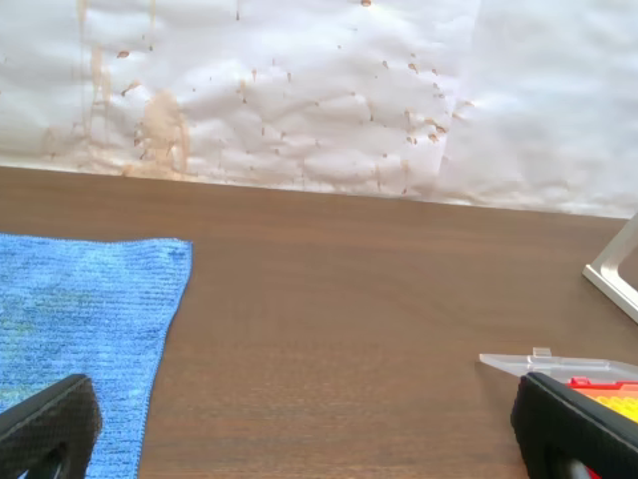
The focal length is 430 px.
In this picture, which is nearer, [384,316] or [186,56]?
[384,316]

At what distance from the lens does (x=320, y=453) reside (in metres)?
0.273

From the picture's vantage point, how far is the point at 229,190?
1.942 ft

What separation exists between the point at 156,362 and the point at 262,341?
8.5 cm

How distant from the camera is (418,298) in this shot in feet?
1.432

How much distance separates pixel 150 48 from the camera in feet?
1.704

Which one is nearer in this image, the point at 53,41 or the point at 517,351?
the point at 517,351

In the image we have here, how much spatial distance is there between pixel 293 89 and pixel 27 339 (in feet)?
1.365

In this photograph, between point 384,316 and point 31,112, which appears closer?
point 384,316

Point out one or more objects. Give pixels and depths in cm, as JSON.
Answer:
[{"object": "white papered wall", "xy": [305, 93], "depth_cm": 56.8}, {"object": "cloth", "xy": [0, 334], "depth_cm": 30.4}]

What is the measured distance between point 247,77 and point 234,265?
0.854 ft

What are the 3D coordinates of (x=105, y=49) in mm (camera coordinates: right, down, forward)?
(-261, -232, 511)

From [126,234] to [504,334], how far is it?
0.394m

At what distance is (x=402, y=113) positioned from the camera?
59.5cm

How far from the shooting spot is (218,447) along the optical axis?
0.864 feet

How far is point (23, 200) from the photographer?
485mm

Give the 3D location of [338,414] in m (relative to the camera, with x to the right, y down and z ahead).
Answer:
(0.013, 0.122, 0.301)

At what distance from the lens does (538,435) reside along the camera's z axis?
84 mm
